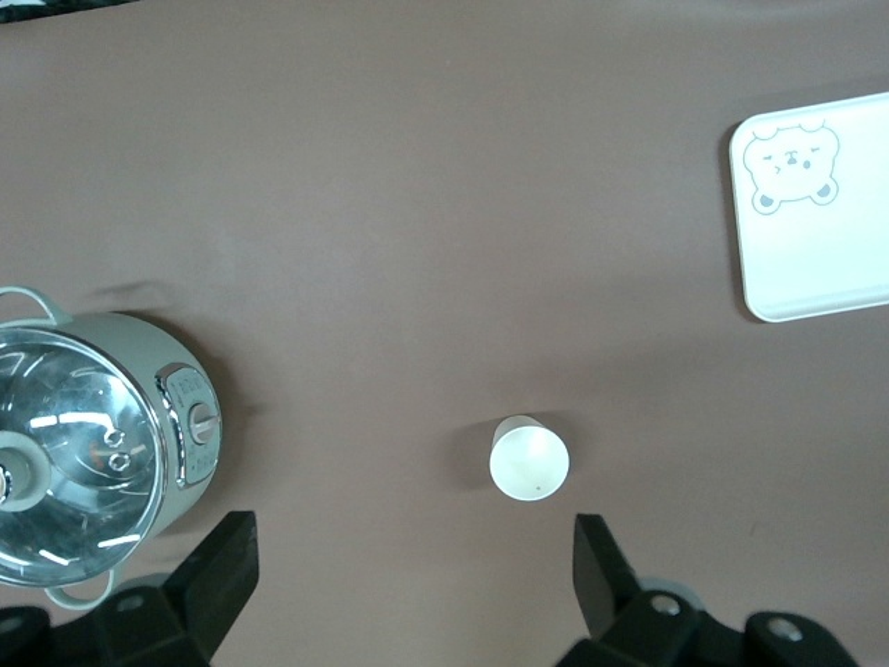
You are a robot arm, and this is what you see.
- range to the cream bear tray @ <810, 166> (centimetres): 57
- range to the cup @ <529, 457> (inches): 21
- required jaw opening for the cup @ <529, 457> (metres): 0.08
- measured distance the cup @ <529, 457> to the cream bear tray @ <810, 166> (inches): 17
